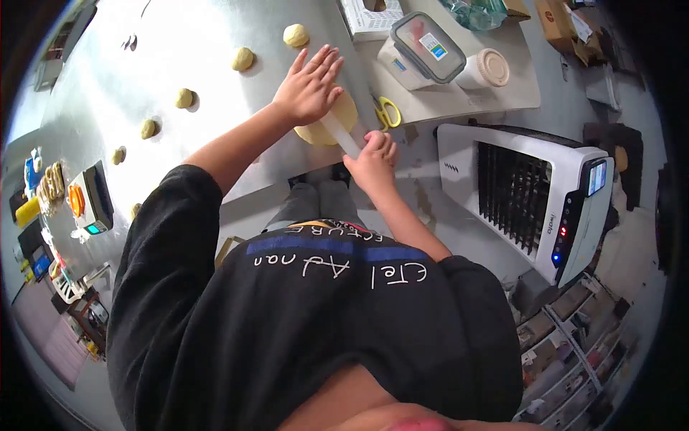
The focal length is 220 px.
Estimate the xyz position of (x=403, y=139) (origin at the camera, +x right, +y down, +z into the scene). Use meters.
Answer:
(0.385, -0.464, 1.179)

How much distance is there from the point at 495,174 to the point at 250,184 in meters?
0.861

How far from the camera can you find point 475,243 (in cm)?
159.1

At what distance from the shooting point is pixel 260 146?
0.296 m

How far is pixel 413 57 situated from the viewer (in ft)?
0.828

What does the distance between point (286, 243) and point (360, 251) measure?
7.1 cm

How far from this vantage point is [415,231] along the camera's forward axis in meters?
0.365

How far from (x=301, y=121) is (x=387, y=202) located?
194mm

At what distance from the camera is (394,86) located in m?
0.397

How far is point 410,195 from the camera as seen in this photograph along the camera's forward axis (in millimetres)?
1301

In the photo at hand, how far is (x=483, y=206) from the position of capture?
82.9 cm

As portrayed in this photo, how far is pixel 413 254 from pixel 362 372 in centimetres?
12.8

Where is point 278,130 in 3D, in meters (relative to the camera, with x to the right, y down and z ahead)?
(-0.089, -0.135, 0.305)

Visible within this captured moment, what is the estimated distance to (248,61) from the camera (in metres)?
0.301

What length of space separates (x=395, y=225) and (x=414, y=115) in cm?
25.5

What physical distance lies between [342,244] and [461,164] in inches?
38.95

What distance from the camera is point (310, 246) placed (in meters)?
0.192

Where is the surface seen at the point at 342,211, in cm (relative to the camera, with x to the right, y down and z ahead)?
(2.2, -3.9, 99.6)
